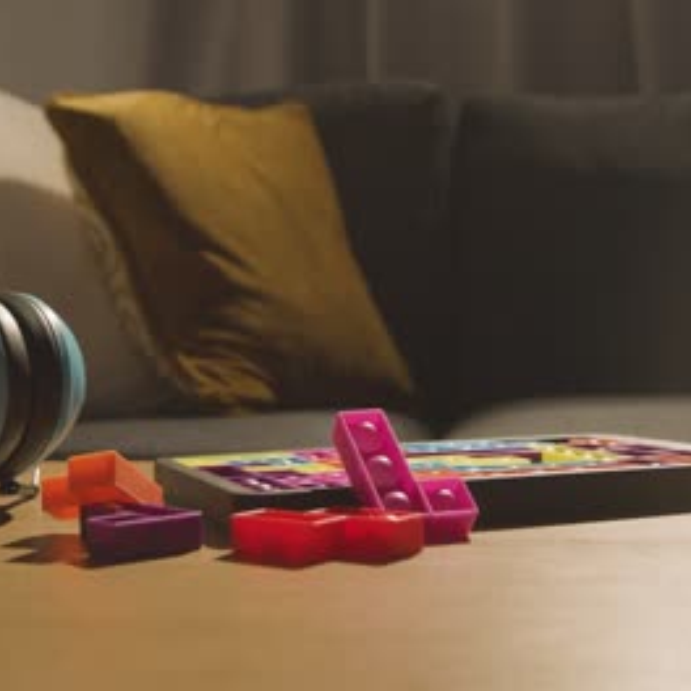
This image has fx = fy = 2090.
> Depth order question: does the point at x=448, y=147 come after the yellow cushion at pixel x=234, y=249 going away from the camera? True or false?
True.
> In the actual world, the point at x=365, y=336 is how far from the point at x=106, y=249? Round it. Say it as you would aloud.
One foot.
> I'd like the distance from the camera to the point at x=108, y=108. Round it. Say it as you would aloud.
Eight feet.
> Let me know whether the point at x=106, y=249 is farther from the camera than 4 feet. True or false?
True.
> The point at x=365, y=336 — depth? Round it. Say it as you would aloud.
Eight feet.
